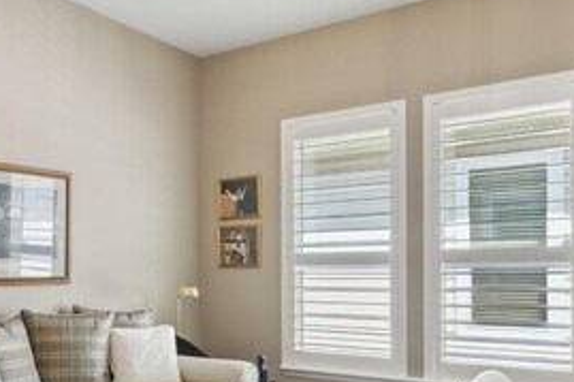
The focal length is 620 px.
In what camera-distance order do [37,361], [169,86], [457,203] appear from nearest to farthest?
[37,361] → [457,203] → [169,86]

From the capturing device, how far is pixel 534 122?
12.0ft

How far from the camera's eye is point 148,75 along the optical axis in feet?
14.8

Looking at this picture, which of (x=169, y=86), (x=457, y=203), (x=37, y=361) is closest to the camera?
(x=37, y=361)

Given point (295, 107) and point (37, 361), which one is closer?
point (37, 361)

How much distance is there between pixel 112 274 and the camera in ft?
13.2

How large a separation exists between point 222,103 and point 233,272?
1276 mm

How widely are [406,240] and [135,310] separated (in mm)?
1829

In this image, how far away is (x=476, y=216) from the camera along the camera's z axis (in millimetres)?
3747

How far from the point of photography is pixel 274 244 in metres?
4.43

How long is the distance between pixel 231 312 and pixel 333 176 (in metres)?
1.26

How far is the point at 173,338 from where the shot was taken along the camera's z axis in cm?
369

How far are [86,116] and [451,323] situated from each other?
261 centimetres

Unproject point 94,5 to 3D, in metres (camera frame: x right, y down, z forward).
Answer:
(-1.21, -1.13, 4.02)

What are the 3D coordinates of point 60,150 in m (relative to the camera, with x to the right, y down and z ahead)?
(-1.39, -0.23, 3.78)

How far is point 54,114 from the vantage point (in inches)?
149

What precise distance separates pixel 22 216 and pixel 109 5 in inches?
57.0

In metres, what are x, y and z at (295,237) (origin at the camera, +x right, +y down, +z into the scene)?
(0.05, 0.35, 4.38)

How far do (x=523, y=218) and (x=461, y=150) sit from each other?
55 centimetres

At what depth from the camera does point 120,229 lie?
4.12 metres

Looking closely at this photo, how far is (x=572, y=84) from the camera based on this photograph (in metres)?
3.56

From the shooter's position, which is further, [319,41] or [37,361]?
[319,41]

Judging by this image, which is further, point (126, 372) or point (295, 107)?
point (295, 107)
